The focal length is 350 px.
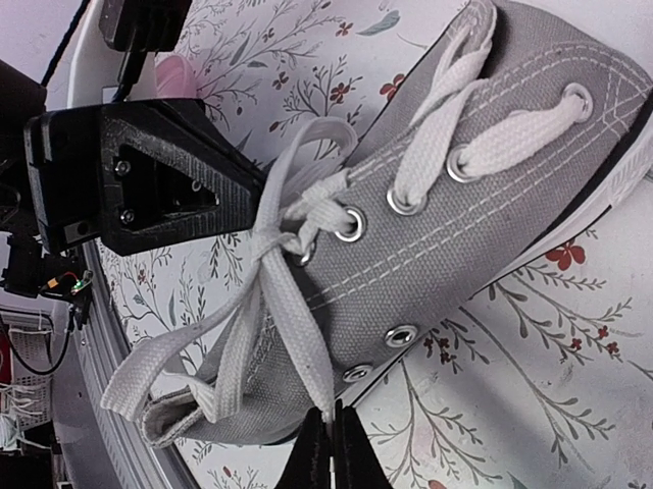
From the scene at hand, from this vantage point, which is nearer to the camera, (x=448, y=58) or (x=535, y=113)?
(x=535, y=113)

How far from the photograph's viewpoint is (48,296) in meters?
0.408

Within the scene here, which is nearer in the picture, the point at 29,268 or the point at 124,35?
the point at 124,35

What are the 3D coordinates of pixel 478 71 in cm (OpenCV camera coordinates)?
(4.0, -4.6, 7.9)

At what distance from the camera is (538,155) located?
67 mm

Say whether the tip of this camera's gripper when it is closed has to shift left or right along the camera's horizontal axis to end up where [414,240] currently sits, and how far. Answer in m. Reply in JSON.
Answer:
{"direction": "right", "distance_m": 0.019}

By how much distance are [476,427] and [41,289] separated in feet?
1.852

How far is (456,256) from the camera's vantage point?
0.077 metres

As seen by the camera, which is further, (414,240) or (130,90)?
(130,90)

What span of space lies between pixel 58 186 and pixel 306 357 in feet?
0.402

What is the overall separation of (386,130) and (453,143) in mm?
45

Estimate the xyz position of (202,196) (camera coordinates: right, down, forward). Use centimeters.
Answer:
(-5.1, -1.9, 13.5)

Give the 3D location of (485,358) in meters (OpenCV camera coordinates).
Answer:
(0.055, 0.041, 0.109)

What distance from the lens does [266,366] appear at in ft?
0.315

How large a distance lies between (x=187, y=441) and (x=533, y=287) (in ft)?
0.784

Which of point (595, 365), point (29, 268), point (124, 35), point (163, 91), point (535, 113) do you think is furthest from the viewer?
point (29, 268)

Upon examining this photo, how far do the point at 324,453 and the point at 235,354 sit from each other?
3.7 centimetres

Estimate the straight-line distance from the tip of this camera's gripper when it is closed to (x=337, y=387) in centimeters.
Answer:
1.1

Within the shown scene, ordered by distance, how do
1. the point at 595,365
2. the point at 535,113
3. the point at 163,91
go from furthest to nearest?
the point at 163,91, the point at 595,365, the point at 535,113

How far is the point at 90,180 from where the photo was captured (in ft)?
0.411

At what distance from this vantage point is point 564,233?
0.269ft

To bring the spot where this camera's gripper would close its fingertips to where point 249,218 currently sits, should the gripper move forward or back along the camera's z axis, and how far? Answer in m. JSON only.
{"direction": "forward", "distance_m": 0.020}

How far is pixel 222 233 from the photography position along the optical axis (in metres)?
0.120

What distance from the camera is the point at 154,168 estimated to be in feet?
0.425

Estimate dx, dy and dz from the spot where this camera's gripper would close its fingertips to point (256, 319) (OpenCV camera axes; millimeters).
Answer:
(-21, -31, 1)

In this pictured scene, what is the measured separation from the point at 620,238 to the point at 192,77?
0.313 metres

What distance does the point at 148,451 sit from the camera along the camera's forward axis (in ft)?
0.802
